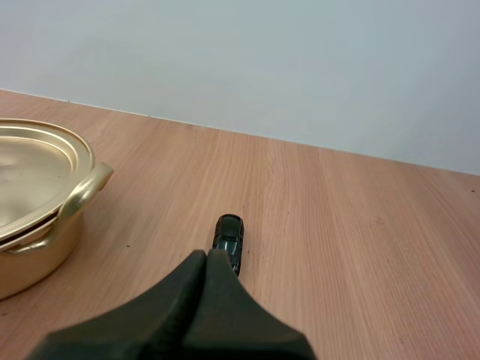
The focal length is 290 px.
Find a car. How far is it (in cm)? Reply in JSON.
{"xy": [229, 229], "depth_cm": 27.5}
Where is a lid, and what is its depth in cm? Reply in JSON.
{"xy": [46, 159], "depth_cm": 24.2}
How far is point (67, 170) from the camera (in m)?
0.235
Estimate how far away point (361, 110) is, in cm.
44.1
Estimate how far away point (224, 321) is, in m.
0.061
